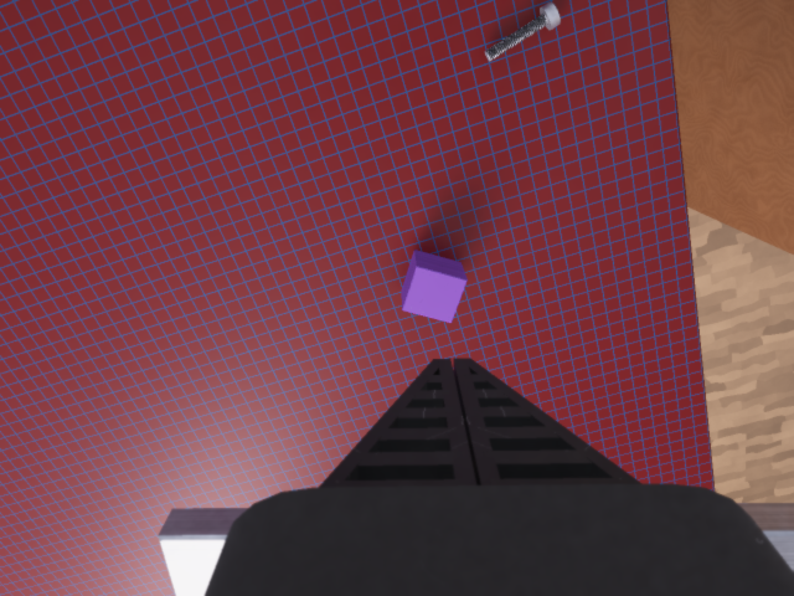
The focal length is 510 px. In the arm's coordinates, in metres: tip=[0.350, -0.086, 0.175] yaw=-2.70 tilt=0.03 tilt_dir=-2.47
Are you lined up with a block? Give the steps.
Block: pixel (433, 286)
Where the gripper would land: (417, 205)
Error right in the picture ≈ 0.007 m
Error up in the picture ≈ -0.039 m
Picture right, in the arm's axes = (cos(yaw), sin(yaw)) = (cos(-2.70), sin(-2.70)) = (-0.904, -0.427)
Picture up, in the arm's axes = (-sin(yaw), cos(yaw)) = (0.427, -0.904)
Move = error right × picture right + error up × picture up = 0.007 × (-0.904, -0.427) + (-0.039) × (0.427, -0.904) = (-0.023, 0.032) m
New position = tip + move = (0.350, -0.086) + (-0.023, 0.032) = (0.327, -0.054) m
Length of the move = √((-0.023)² + 0.032²) = 0.039 m
Lined up (within 0.02 m)? 0.039 ≥ 0.02, so no
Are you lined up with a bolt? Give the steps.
Bolt: pixel (545, 19)
Where the gripper would land: (417, 205)
Error right in the picture ≈ 0.063 m
Error up in the picture ≈ 0.092 m
Picture right, in the arm's axes = (cos(yaw), sin(yaw)) = (cos(-2.70), sin(-2.70)) = (-0.904, -0.427)
Picture up, in the arm's axes = (-sin(yaw), cos(yaw)) = (0.427, -0.904)
Move = error right × picture right + error up × picture up = 0.063 × (-0.904, -0.427) + 0.092 × (0.427, -0.904) = (-0.018, -0.110) m
New position = tip + move = (0.350, -0.086) + (-0.018, -0.110) = (0.332, -0.196) m
Length of the move = √((-0.018)² + (-0.110)²) = 0.111 m
Lined up (within 0.02 m)? 0.111 ≥ 0.02, so no
